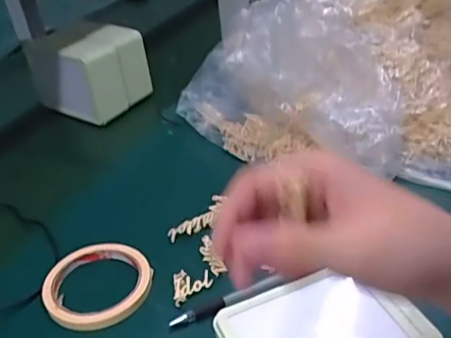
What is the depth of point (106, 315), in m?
0.45
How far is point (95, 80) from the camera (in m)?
0.70
